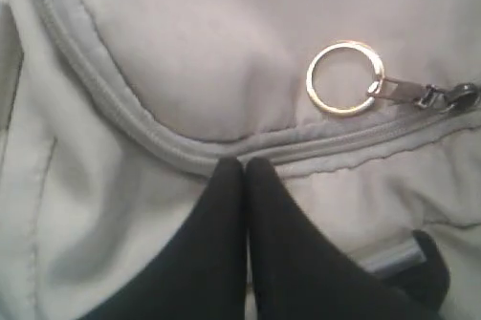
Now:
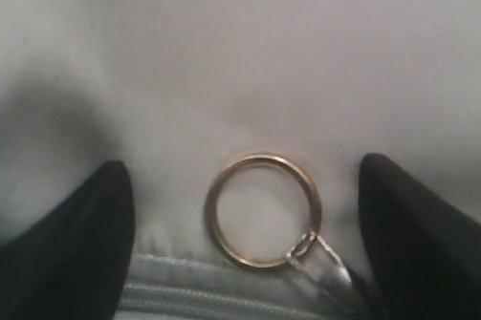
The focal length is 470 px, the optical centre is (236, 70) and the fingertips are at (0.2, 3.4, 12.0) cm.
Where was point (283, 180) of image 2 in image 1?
[350, 57]
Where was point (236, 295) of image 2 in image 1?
[346, 132]
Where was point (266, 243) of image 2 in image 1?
[352, 95]
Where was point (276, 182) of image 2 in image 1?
[346, 60]
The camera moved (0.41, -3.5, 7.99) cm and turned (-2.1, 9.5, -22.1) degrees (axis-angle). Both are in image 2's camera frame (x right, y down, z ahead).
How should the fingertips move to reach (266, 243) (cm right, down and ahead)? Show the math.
Same point in image 1: (352, 95)
Lens distortion: small
Corrected for the turn = (352, 95) rotated by (2.1, -9.5, 22.1) degrees = (259, 104)
Parallax in y = 104 − 243 = -139 px
Pixels from centre = 104 − 70 = 34 px
Depth = (focal length × move down − pixels from centre × move ahead) ÷ parallax = (470 × (-3.5) − 34 × 7.99) ÷ (-139) = (-1645 − 271.66) ÷ (-139) = -1916.66 ÷ (-139) = 13.8 cm
Right of the camera = (x − centre x) × depth ÷ focal length = (266 − 236) × 13.8 ÷ 470 = 0.9 cm
Down from the camera = (y − centre y) × depth ÷ focal length = (243 − 70) × 13.8 ÷ 470 = 5.1 cm
Offset = (right, down, depth) − fingertips = (0.9, 5.1, 13.8) − (0.2, 3.4, 12.0) = (0.7, 1.7, 1.8) cm
Between the fingers? no
